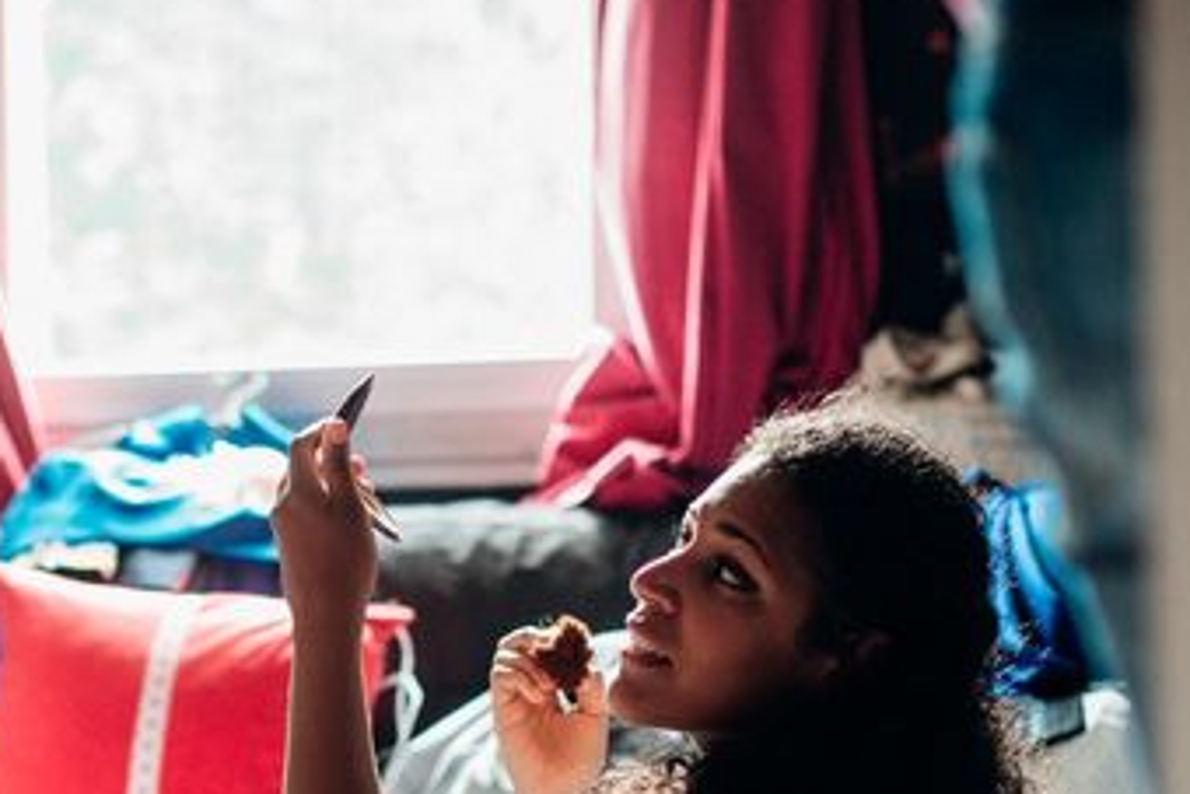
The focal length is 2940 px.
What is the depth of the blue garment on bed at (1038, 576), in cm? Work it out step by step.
Endpoints: (1031, 480), (1053, 700)
Physical size ≈ 21.6 cm
Apparent size = sqrt((1053 - 1031)^2 + (700 - 480)^2) = 221 px
Distance from the camera = focal length * physical size / apparent size = 2940 * 21.6 / 221 = 287.3 cm
